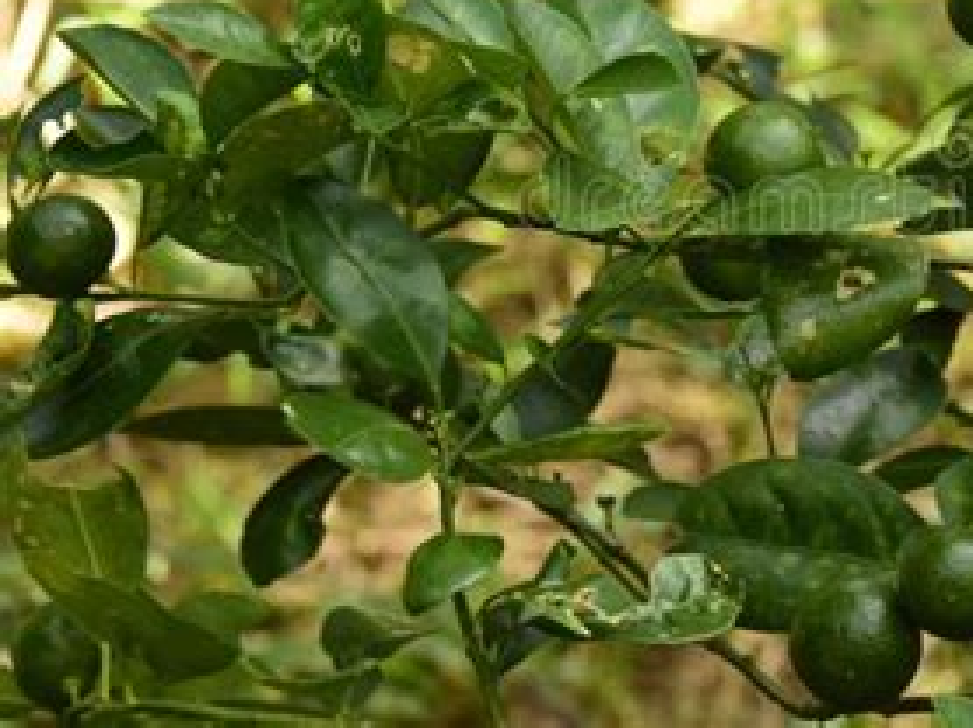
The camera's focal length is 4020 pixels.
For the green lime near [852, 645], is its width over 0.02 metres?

yes

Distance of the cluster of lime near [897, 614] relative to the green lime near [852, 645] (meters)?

0.015

